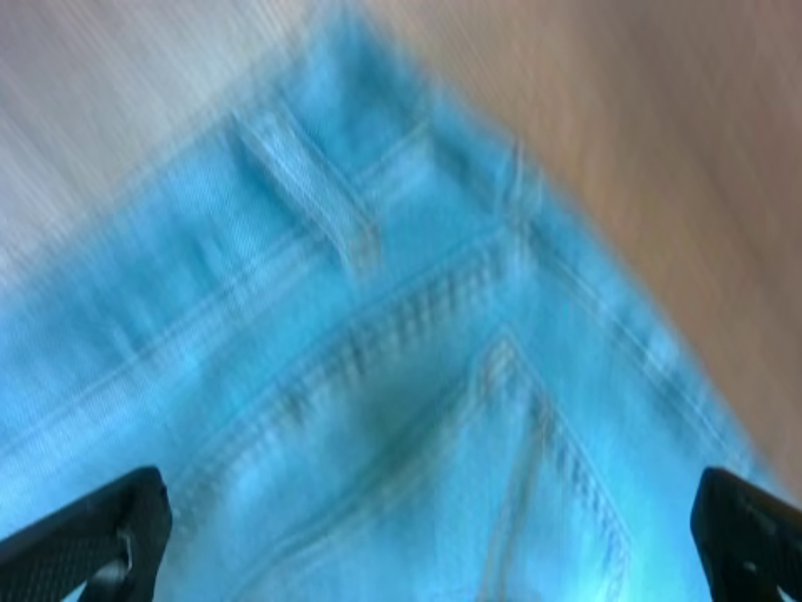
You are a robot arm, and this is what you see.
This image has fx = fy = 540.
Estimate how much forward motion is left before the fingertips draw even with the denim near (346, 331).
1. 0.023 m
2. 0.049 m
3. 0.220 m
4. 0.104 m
4
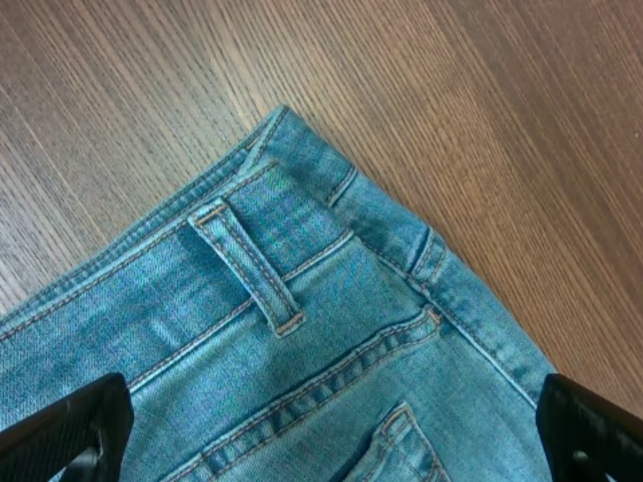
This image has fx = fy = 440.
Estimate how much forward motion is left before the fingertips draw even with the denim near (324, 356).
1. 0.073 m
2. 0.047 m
1
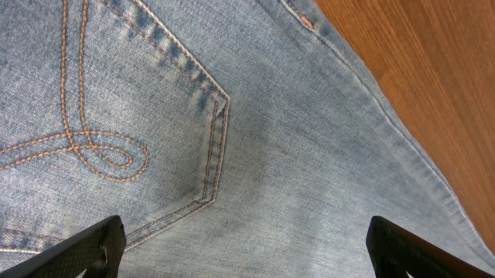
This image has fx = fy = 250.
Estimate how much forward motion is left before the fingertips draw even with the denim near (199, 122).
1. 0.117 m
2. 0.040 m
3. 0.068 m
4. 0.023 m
3
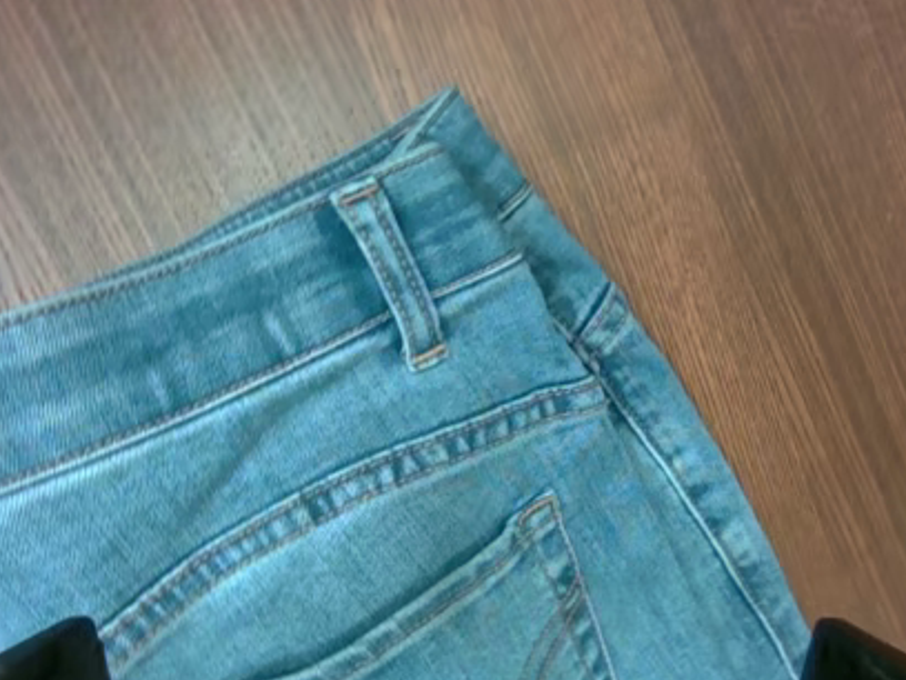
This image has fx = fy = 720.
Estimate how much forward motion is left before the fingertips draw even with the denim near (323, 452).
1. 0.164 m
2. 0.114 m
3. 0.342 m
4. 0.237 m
2
